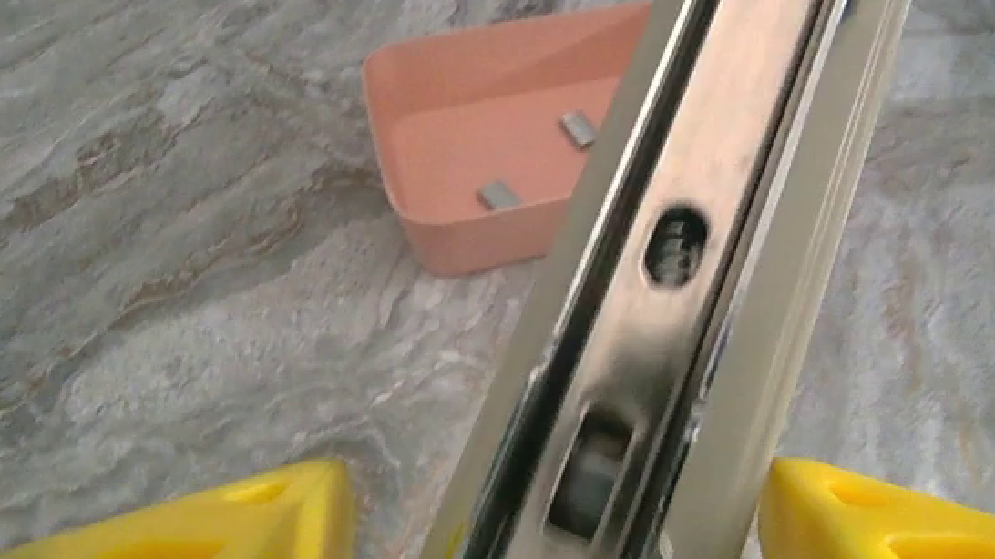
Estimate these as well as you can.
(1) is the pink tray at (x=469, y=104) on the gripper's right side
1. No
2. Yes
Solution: 1. No
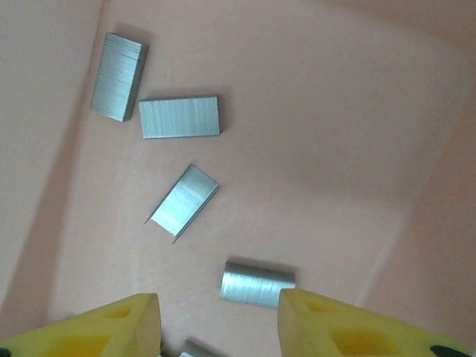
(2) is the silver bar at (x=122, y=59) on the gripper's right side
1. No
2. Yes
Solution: 1. No
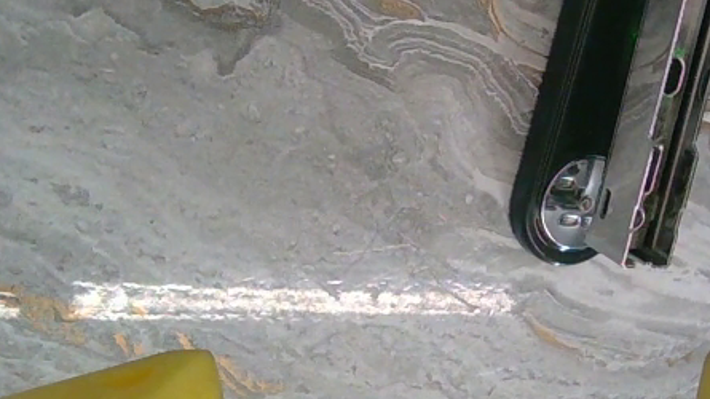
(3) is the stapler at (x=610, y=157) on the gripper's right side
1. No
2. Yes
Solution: 2. Yes
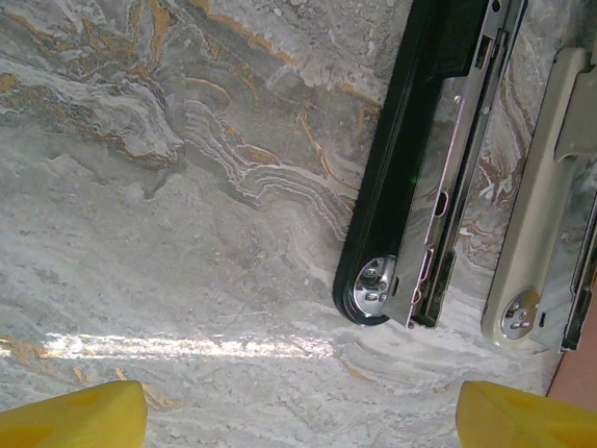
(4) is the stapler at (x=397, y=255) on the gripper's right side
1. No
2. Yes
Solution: 2. Yes
